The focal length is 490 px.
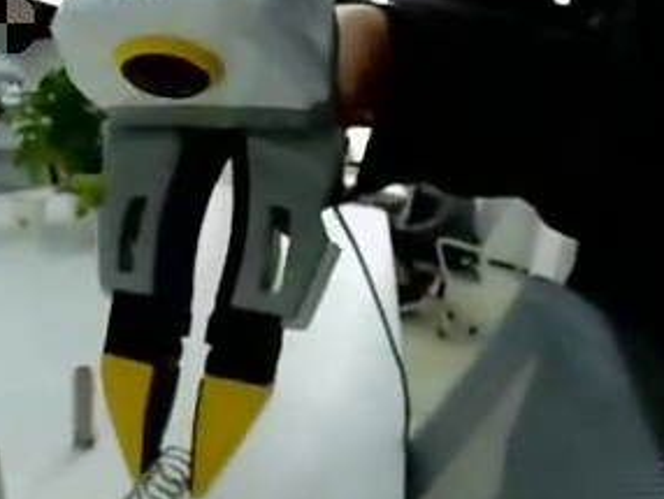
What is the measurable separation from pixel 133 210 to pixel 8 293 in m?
0.49

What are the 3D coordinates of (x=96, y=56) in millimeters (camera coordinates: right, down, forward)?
(-57, -54, 113)

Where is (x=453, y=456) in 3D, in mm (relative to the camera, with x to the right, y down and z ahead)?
(95, 138, 323)

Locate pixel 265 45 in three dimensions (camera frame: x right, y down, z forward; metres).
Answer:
(-0.013, -0.051, 0.114)

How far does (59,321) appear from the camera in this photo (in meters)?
0.47

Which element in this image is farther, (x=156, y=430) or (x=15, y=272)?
(x=15, y=272)

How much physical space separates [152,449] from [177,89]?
119 mm

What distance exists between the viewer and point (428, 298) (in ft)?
12.02

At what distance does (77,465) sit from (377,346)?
372mm

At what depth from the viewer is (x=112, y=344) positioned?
6.00 inches

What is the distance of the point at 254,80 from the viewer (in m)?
0.13

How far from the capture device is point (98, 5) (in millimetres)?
99

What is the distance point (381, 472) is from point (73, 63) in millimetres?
317

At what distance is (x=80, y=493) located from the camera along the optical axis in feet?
0.77

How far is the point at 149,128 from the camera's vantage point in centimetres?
16.0

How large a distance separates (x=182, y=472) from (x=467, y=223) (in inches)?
140.06

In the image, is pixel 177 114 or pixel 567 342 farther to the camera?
pixel 567 342

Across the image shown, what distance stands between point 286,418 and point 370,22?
0.29 m

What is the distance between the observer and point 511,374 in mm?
316

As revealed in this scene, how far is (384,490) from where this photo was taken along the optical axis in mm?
306

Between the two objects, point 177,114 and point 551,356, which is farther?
point 551,356

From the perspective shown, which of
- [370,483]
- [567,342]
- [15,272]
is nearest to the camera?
[567,342]

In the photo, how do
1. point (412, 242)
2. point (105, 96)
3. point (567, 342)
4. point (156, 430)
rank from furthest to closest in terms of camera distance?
point (412, 242) → point (567, 342) → point (156, 430) → point (105, 96)
